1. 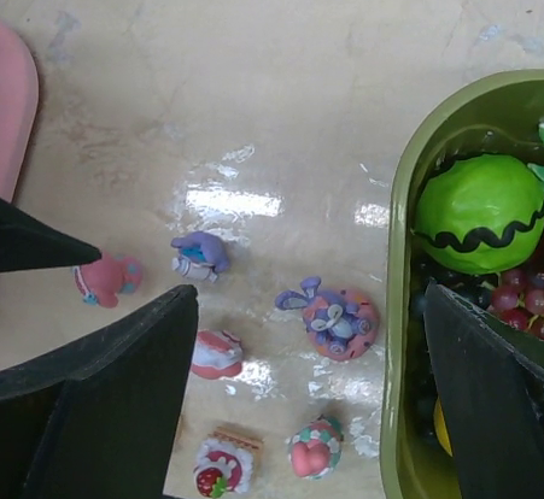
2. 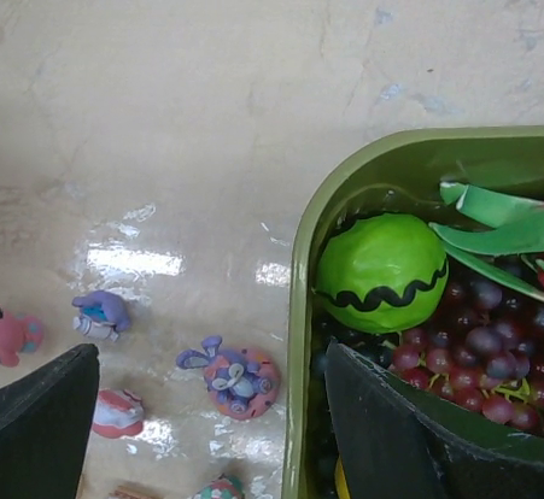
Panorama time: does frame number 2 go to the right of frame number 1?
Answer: yes
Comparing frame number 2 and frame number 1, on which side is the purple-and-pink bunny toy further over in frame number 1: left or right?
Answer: right
